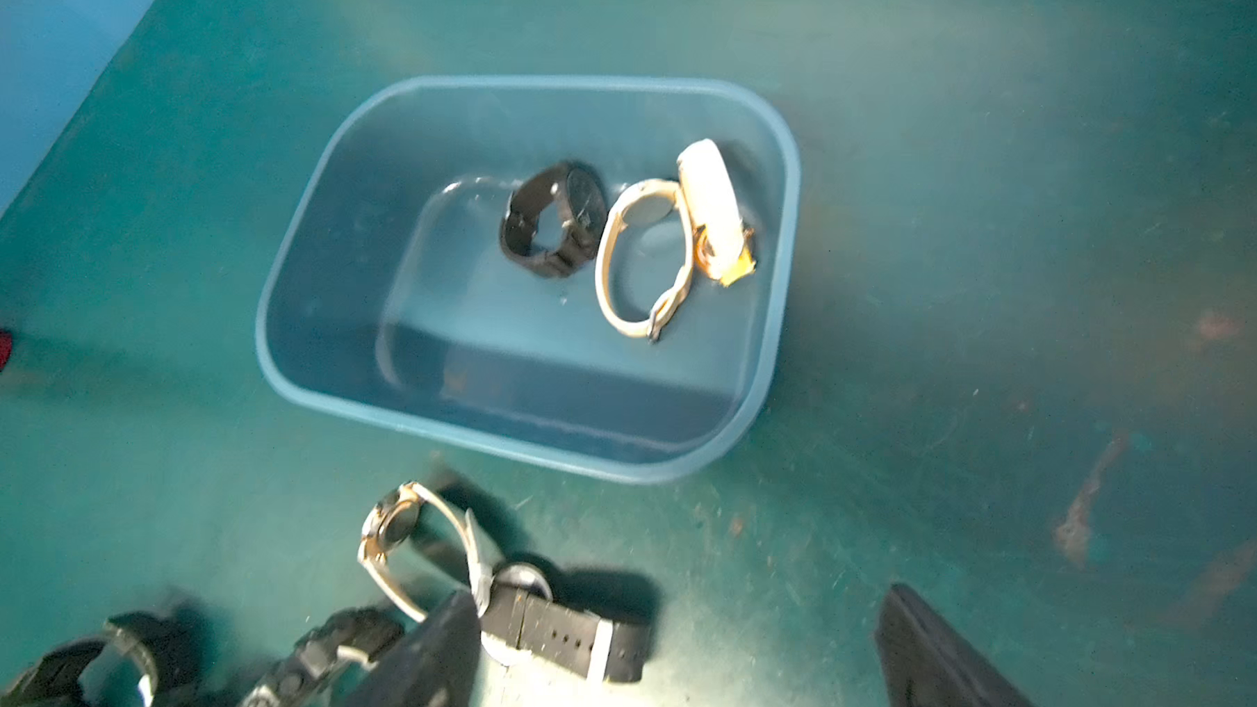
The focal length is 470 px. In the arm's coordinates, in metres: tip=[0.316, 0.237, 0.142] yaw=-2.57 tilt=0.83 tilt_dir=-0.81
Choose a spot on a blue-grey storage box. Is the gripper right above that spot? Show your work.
Blue-grey storage box: at (410, 333)
Where the gripper would land: (720, 585)
Offset right in the image ≈ -0.180 m
Offset up in the image ≈ 0.124 m
Image right, in the arm's axes = (cos(yaw), sin(yaw)) = (cos(-2.57), sin(-2.57)) = (-0.841, -0.541)
Image up, in the arm's axes = (-sin(yaw), cos(yaw)) = (0.541, -0.841)
Move = offset right · image right + offset up · image up = -0.180 · (-0.841, -0.541) + 0.124 · (0.541, -0.841) = (0.218, -0.007) m
Goal = tip + move = (0.316, 0.237) + (0.218, -0.007) = (0.534, 0.230) m
Distance to move = √(0.218² + (-0.007)²) = 0.218 m
Lined up (within 0.02 m)? 0.218 ≥ 0.02, so no
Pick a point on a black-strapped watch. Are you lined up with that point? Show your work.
Black-strapped watch: at (567, 185)
Where the gripper would land: (720, 585)
Offset right in the image ≈ -0.070 m
Offset up in the image ≈ 0.178 m
Image right, in the arm's axes = (cos(yaw), sin(yaw)) = (cos(-2.57), sin(-2.57)) = (-0.841, -0.541)
Image up, in the arm's axes = (-sin(yaw), cos(yaw)) = (0.541, -0.841)
Move = offset right · image right + offset up · image up = -0.070 · (-0.841, -0.541) + 0.178 · (0.541, -0.841) = (0.155, -0.112) m
Goal = tip + move = (0.316, 0.237) + (0.155, -0.112) = (0.471, 0.125) m
Distance to move = √(0.155² + (-0.112)²) = 0.191 m
Lined up (within 0.02 m)? 0.191 ≥ 0.02, so no
